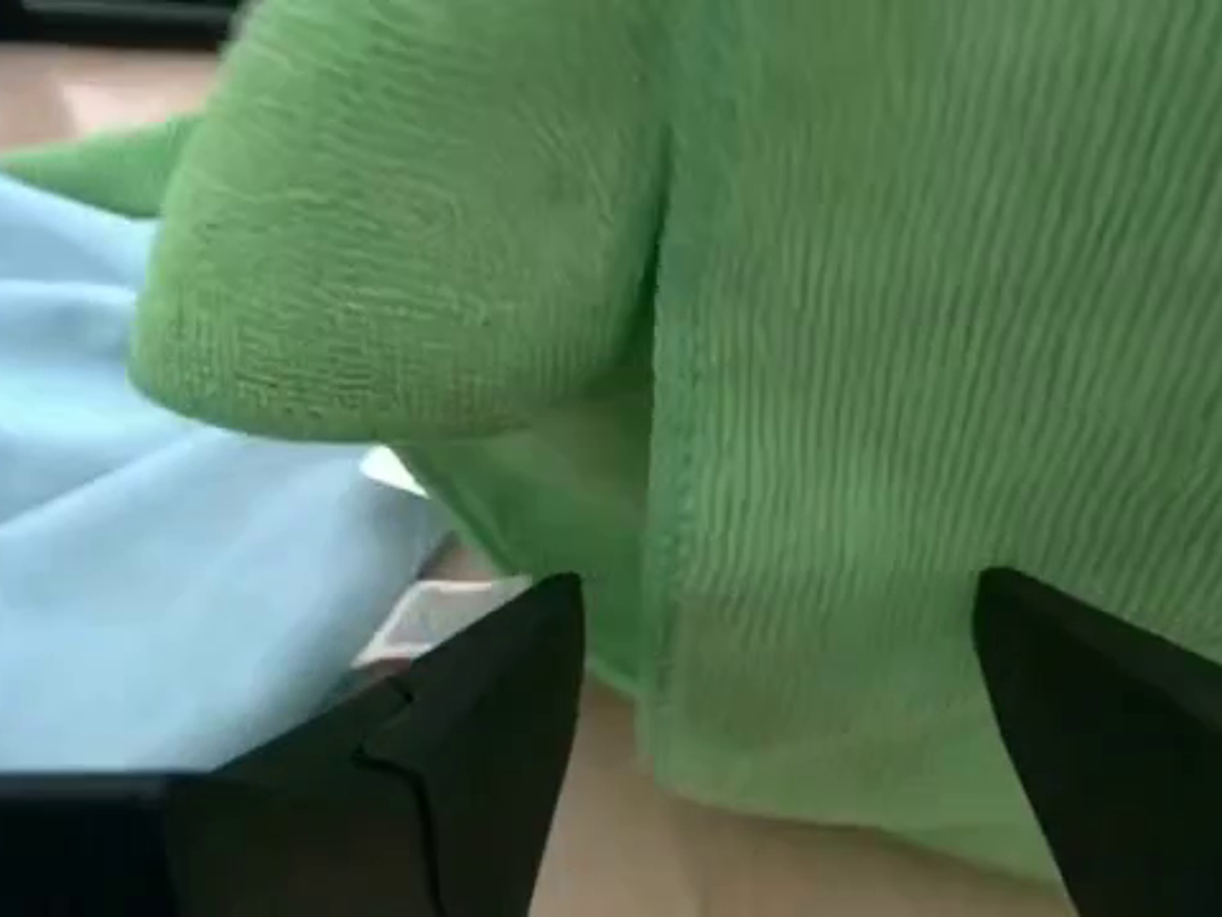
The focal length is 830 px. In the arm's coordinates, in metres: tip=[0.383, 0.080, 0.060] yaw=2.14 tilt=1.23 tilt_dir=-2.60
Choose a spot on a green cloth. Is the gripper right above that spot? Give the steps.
Green cloth: pixel (976, 357)
Where the gripper would land: (776, 618)
Offset right in the picture ~ 0.020 m
Offset up in the picture ~ 0.012 m
Picture right, in the arm's axes = (cos(yaw), sin(yaw)) = (cos(2.14), sin(2.14)) = (-0.539, 0.842)
Picture up, in the arm's axes = (-sin(yaw), cos(yaw)) = (-0.842, -0.539)
Move = offset right * picture right + offset up * picture up = 0.020 * (-0.539, 0.842) + 0.012 * (-0.842, -0.539) = (-0.021, 0.010) m
Target = tip + move = (0.383, 0.080) + (-0.021, 0.010) = (0.362, 0.090) m
Length of the move = sqrt((-0.021)**2 + 0.010**2) = 0.023 m
Lined up (within 0.02 m)? 0.023 >= 0.02, so no
